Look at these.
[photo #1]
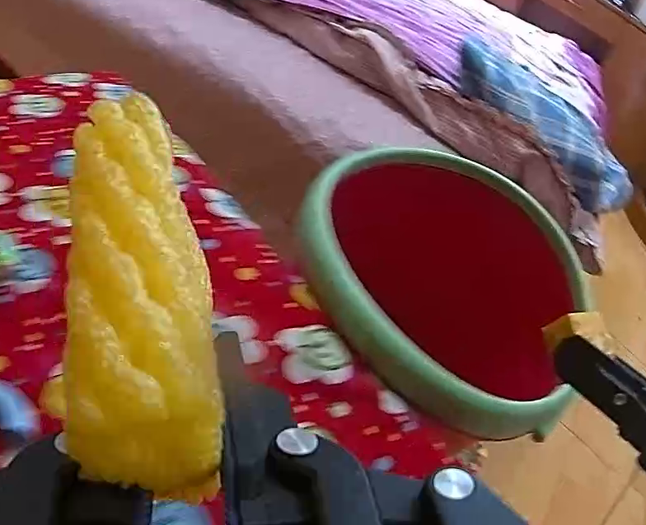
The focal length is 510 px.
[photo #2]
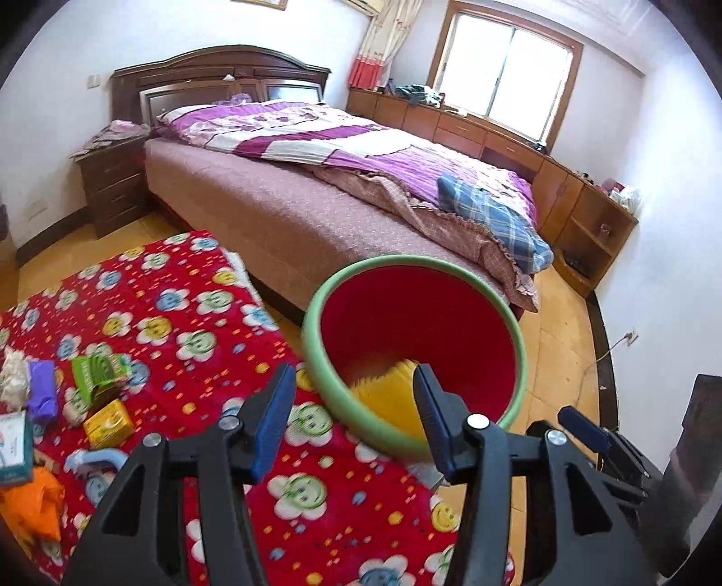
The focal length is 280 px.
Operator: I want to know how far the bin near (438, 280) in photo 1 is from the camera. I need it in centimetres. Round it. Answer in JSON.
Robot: {"answer_cm": 49}
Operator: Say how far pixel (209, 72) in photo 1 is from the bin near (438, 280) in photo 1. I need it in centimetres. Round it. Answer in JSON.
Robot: {"answer_cm": 50}
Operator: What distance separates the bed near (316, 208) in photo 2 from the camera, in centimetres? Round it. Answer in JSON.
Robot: {"answer_cm": 70}
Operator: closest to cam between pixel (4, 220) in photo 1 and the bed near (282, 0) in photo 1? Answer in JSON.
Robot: {"answer": "pixel (4, 220) in photo 1"}
